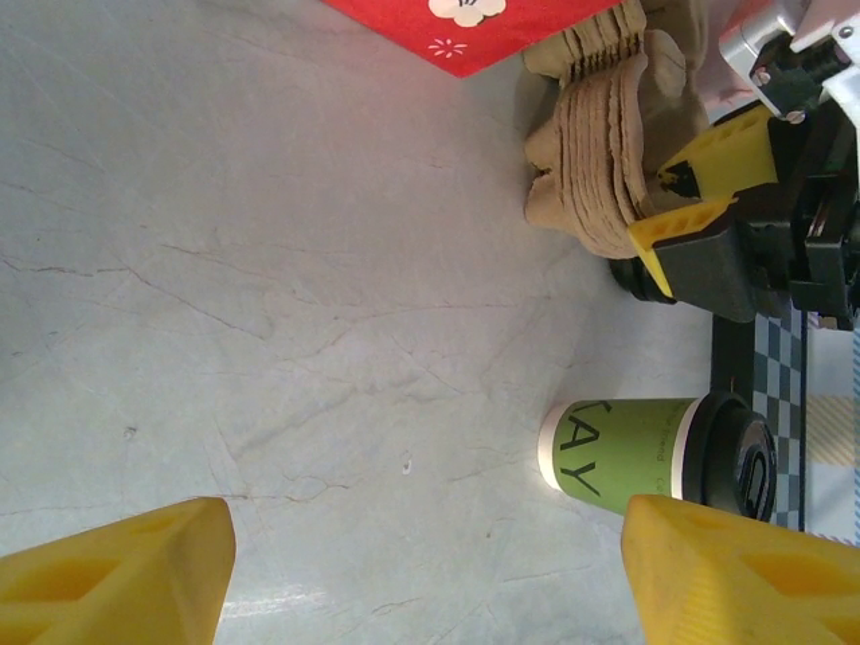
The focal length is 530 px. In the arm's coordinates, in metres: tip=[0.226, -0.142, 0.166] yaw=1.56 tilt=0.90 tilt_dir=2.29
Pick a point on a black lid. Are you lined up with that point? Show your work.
Black lid: pixel (730, 456)
Going straight down, the gripper lands at: (160, 444)
Offset right in the image: about 0.232 m
Offset up in the image: about -0.016 m
Image right, in the arm's axes = (cos(yaw), sin(yaw)) = (cos(1.56), sin(1.56)) = (0.011, 1.000)
Image up, in the arm's axes = (-sin(yaw), cos(yaw)) = (-1.000, 0.011)
Move = offset right * image right + offset up * image up = 0.232 * (0.011, 1.000) + (-0.016) * (-1.000, 0.011) = (0.019, 0.232) m
Goal = tip + move = (0.226, -0.142) + (0.019, 0.232) = (0.245, 0.090) m
Distance to move = sqrt(0.019^2 + 0.232^2) = 0.233 m
Lined up (within 0.02 m)? 0.233 >= 0.02, so no
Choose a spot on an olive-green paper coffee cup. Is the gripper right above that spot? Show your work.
Olive-green paper coffee cup: pixel (703, 450)
Going straight down, the gripper lands at: (160, 444)
Offset right in the image: about 0.225 m
Offset up in the image: about -0.015 m
Image right, in the arm's axes = (cos(yaw), sin(yaw)) = (cos(1.56), sin(1.56)) = (0.011, 1.000)
Image up, in the arm's axes = (-sin(yaw), cos(yaw)) = (-1.000, 0.011)
Move = offset right * image right + offset up * image up = 0.225 * (0.011, 1.000) + (-0.015) * (-1.000, 0.011) = (0.017, 0.225) m
Goal = tip + move = (0.226, -0.142) + (0.017, 0.225) = (0.243, 0.083) m
Distance to move = sqrt(0.017^2 + 0.225^2) = 0.226 m
Lined up (within 0.02 m)? 0.226 >= 0.02, so no
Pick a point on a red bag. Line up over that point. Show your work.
Red bag: pixel (464, 36)
Going straight down, the gripper lands at: (160, 444)
Offset right in the image: about 0.126 m
Offset up in the image: about 0.200 m
Image right, in the arm's axes = (cos(yaw), sin(yaw)) = (cos(1.56), sin(1.56)) = (0.011, 1.000)
Image up, in the arm's axes = (-sin(yaw), cos(yaw)) = (-1.000, 0.011)
Move = offset right * image right + offset up * image up = 0.126 * (0.011, 1.000) + 0.200 * (-1.000, 0.011) = (-0.199, 0.128) m
Goal = tip + move = (0.226, -0.142) + (-0.199, 0.128) = (0.027, -0.014) m
Distance to move = sqrt((-0.199)^2 + 0.128^2) = 0.237 m
Lined up to begin with (within 0.02 m)? 0.237 >= 0.02, so no
